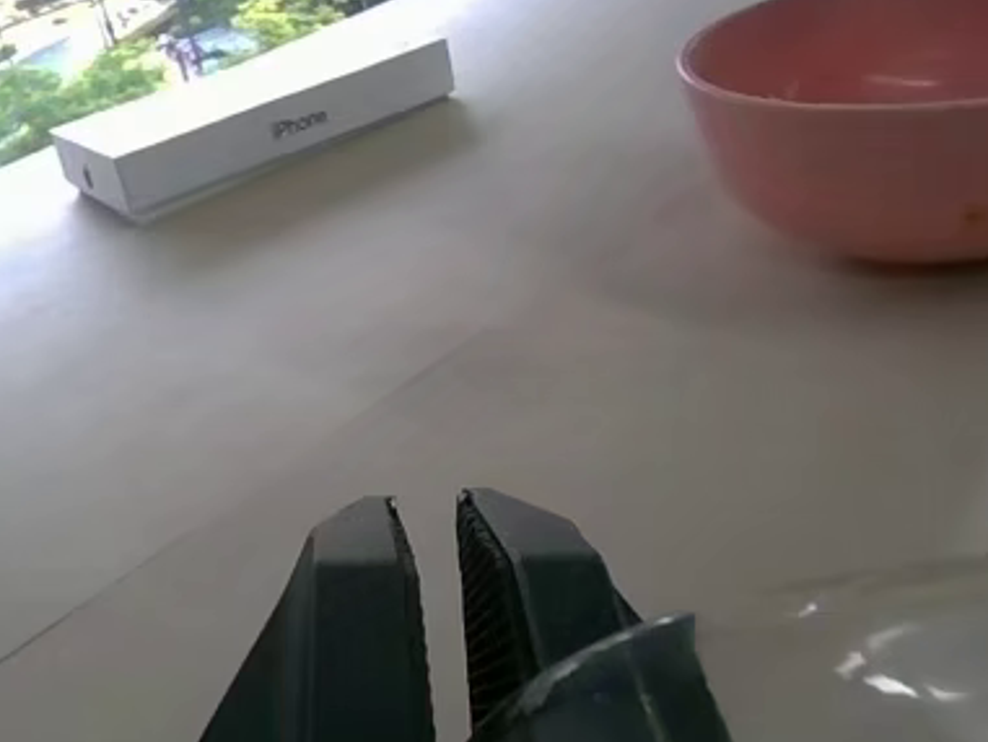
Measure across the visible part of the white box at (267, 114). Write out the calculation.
True size ≈ 18.6 cm
Edges: (76, 183), (447, 50)
Size in the image = √((447 - 76)² + (183 - 50)²) = 394 px
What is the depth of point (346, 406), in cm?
28.4
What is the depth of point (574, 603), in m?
0.077
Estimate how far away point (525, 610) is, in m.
0.076
